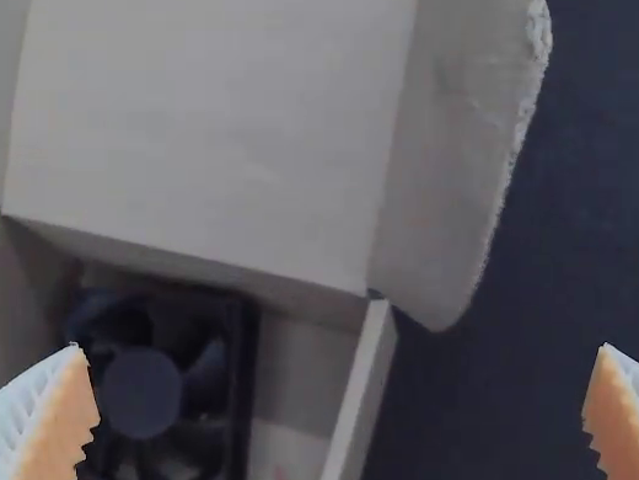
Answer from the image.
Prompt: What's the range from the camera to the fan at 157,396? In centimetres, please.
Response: 29.1

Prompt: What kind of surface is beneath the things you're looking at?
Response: A plain, dark, bluish-black surface.

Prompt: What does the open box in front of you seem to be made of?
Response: It seems to be made of cardboard.

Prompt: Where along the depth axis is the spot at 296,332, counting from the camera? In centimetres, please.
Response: 32.3

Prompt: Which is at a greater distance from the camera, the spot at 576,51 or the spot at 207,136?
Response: spot at 576,51

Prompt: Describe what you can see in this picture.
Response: An open, pale brown box with a dark fan inside it sits on a dark surface, with the orange and white tips of a gripper at the left and right edges.

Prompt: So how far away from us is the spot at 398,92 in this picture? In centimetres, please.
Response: 21.7

